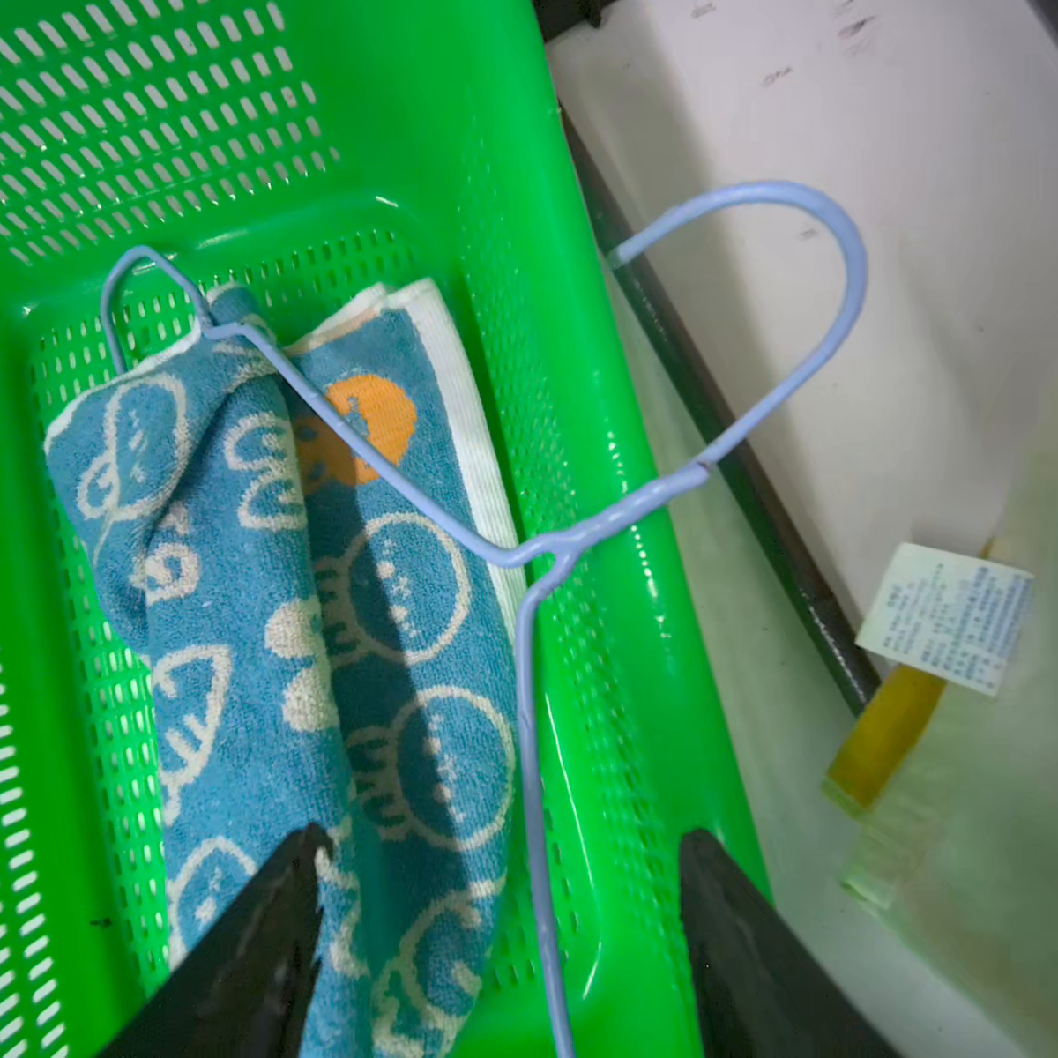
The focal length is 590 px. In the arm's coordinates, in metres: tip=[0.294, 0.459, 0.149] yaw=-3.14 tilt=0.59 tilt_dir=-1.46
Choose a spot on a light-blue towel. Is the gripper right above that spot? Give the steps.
Light-blue towel: at (312, 622)
Going straight down, the gripper lands at: (524, 726)
Error right in the picture ≈ -0.066 m
Error up in the picture ≈ 0.032 m
Picture right, in the arm's axes = (cos(yaw), sin(yaw)) = (cos(-3.14), sin(-3.14)) = (-1.000, -0.002)
Picture up, in the arm's axes = (-sin(yaw), cos(yaw)) = (0.002, -1.000)
Move = error right * picture right + error up * picture up = -0.066 * (-1.000, -0.002) + 0.032 * (0.002, -1.000) = (0.066, -0.032) m
Target = tip + move = (0.294, 0.459) + (0.066, -0.032) = (0.360, 0.427) m
Length of the move = sqrt(0.066^2 + (-0.032)^2) = 0.073 m
Lined up (within 0.02 m)? 0.073 >= 0.02, so no
